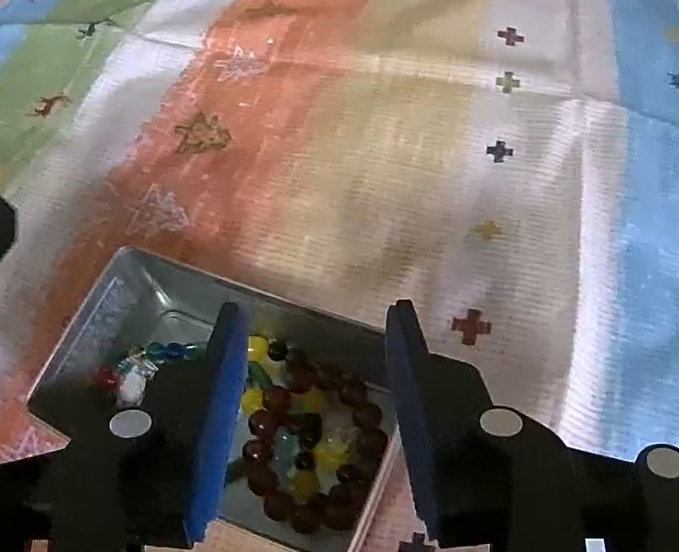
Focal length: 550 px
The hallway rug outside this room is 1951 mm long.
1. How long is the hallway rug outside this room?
1951 mm
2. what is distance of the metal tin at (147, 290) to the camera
It's roughly 25.5 centimeters from the lens.
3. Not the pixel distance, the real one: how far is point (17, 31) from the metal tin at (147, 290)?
Estimated: 34.9 centimeters.
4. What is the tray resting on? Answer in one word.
Cloth
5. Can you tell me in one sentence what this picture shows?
A gripper with two blue-lined fingers is positioned over a metal tray of colorful beads on a striped, patterned cloth.
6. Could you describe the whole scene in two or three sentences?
A silvery metal tray holding strung beads in dark red, yellow, black and other colors sits on a cloth. The cloth has broad stripes of green, white, orange, beige and blue, with small printed motifs such as crosses. Two black gripper fingers with blue inner faces reach in from the bottom of the view.
